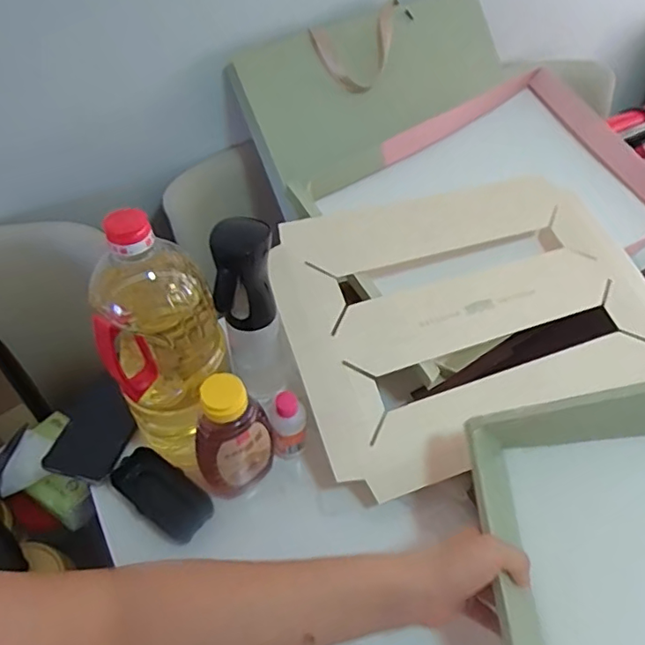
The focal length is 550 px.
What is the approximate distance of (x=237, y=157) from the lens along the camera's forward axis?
2.951 feet

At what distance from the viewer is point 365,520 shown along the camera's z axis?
1.843ft

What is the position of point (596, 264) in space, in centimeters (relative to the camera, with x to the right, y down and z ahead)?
(32.8, -6.9, 65.5)

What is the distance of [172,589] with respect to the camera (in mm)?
389

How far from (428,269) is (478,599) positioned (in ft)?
1.22

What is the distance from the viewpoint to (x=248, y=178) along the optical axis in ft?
3.09

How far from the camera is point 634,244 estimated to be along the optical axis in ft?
2.38

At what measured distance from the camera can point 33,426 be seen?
0.75 m

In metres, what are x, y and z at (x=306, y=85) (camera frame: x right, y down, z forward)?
(-0.023, -0.334, 0.771)

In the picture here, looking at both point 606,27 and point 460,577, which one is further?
point 606,27

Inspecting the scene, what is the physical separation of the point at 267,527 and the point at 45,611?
0.831 feet

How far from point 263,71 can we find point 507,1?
2.099ft

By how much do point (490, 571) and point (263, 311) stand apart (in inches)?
11.54

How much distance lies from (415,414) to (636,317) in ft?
0.94

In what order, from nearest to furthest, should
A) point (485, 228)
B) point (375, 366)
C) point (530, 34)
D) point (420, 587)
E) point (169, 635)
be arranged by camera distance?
point (169, 635), point (420, 587), point (375, 366), point (485, 228), point (530, 34)

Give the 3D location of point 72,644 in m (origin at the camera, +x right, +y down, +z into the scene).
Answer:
(-0.153, 0.197, 0.334)

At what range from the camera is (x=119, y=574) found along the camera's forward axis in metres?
0.39

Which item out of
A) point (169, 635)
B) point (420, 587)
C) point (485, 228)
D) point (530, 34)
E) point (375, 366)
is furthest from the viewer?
point (530, 34)

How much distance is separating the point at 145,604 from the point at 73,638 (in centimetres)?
4.9

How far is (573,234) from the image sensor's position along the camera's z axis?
2.221 ft

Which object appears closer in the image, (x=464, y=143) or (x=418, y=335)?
(x=418, y=335)

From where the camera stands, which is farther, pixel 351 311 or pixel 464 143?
pixel 464 143

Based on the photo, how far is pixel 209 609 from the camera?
1.261ft
